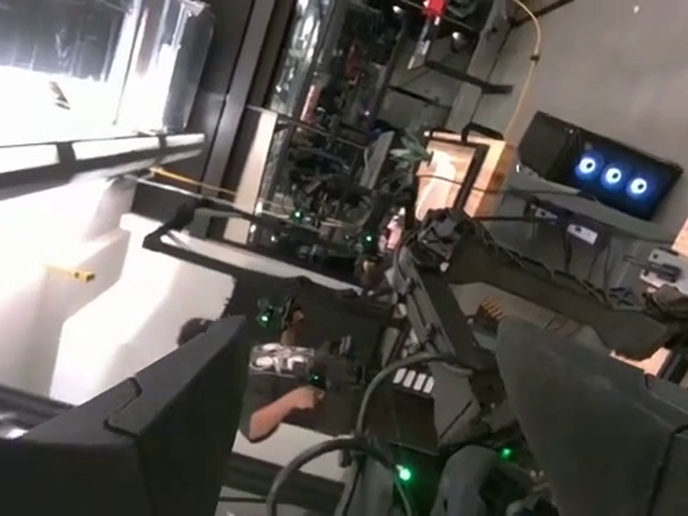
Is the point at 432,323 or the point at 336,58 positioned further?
the point at 336,58

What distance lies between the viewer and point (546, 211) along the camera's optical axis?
193.5 cm

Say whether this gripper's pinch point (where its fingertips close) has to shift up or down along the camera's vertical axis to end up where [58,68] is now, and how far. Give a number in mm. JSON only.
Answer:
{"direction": "up", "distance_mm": 877}

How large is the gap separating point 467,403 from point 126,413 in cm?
33.0

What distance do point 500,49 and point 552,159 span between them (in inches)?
121.22

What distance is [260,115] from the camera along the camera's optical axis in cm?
451.6

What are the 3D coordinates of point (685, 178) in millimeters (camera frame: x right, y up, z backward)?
(1324, 308, -1794)

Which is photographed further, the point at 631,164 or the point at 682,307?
the point at 631,164

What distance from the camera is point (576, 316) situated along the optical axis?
0.561m

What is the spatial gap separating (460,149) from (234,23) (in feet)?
11.026

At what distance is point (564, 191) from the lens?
1751 millimetres

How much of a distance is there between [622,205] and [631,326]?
1.483m

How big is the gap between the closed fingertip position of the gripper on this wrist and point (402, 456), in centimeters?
22.5

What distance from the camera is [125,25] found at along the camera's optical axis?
2.620 metres

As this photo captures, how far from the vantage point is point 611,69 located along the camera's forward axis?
256.4 cm

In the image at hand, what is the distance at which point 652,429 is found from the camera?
0.207 ft

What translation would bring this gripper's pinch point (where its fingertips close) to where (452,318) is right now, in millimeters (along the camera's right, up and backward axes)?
(90, -39, -323)

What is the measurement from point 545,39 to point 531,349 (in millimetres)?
4144

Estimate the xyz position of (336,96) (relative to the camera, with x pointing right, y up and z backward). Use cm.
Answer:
(-7.7, 156.0, -450.3)

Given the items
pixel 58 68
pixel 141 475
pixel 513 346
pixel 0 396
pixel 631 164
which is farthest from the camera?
pixel 58 68

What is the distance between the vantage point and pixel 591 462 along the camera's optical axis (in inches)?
2.97

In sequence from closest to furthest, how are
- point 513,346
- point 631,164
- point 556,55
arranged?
point 513,346 < point 631,164 < point 556,55

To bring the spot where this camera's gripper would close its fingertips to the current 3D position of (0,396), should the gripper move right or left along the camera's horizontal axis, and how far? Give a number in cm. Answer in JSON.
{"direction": "left", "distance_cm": 42.5}

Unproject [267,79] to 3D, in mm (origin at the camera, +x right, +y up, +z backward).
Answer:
(-736, 1711, -4453)

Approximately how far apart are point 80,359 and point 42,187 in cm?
264.4

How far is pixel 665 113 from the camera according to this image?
2.025 metres

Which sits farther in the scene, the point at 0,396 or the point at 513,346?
the point at 0,396
